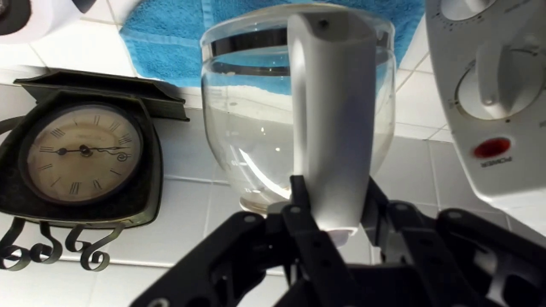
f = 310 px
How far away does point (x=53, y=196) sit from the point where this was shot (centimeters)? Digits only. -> 35.2
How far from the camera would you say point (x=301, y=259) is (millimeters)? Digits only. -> 92
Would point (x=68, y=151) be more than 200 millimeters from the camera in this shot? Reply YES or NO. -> YES
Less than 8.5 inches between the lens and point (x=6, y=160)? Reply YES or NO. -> NO
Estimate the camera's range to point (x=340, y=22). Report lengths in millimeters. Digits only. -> 128
